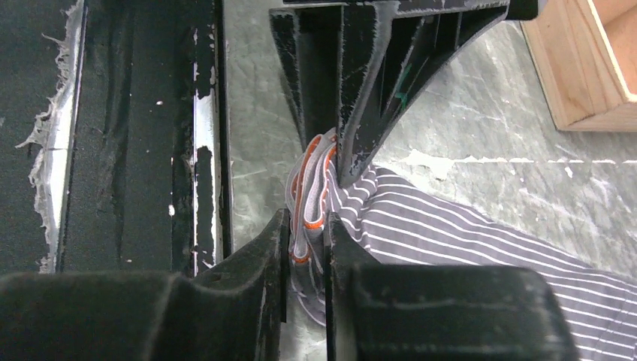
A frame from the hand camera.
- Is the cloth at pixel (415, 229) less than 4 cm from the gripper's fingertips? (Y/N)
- N
